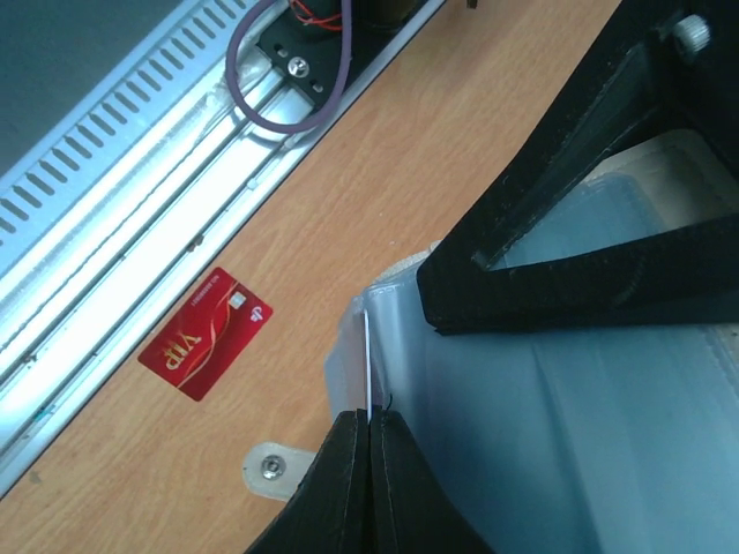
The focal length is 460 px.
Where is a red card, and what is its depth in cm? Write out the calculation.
Pixel: (219, 320)
Opposite edges: (167, 380), (245, 287)
Apparent span = √((245 − 167)² + (380 − 287)²) = 121 px
Actual span ≈ 8.4 cm
Depth = focal length × actual span ÷ apparent span = 460 × 8.4 ÷ 121 = 31.9 cm
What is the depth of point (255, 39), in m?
0.332
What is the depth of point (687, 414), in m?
0.065
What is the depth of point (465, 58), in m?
0.395
